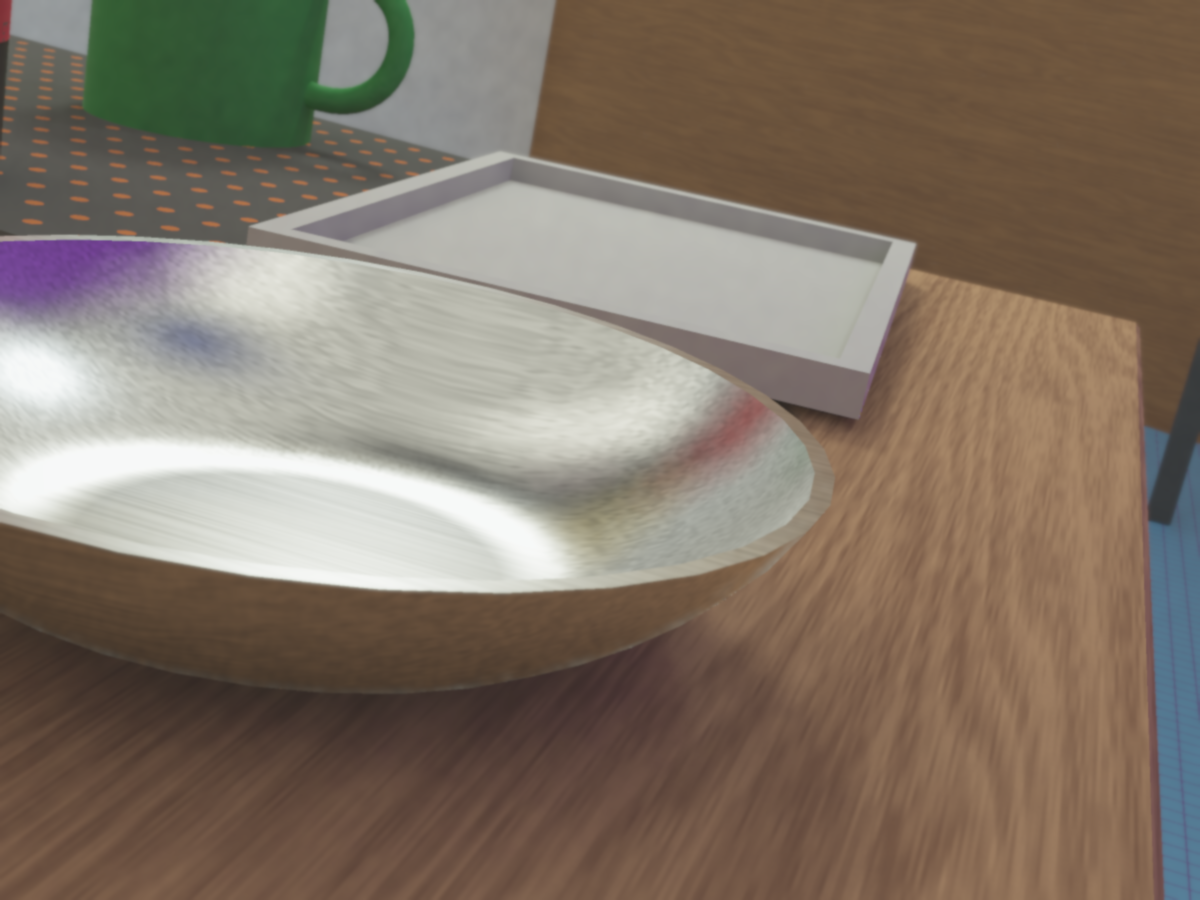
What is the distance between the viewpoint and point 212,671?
19.0 centimetres

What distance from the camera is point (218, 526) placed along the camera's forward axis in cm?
25.3

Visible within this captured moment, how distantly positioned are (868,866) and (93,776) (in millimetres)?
92

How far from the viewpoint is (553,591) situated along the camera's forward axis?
0.586ft

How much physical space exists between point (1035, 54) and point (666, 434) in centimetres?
388.0

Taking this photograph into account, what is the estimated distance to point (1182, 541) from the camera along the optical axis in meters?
3.043

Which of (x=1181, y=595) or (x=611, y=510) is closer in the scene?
(x=611, y=510)

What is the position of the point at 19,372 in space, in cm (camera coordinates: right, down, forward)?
(-9.6, -1.3, 27.0)

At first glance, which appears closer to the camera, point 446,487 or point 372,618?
point 372,618

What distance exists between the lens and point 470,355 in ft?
1.001

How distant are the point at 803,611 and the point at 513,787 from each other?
86 millimetres

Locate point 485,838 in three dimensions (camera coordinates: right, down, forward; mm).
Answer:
(-13, 45, 190)

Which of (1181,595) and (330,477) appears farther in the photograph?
(1181,595)

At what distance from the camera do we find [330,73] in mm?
4133

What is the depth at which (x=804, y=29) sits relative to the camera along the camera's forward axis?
4.261 meters

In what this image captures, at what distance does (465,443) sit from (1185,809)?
189.8 cm

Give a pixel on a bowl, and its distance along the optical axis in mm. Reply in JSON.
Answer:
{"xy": [364, 470], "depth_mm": 288}

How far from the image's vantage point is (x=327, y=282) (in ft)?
1.012
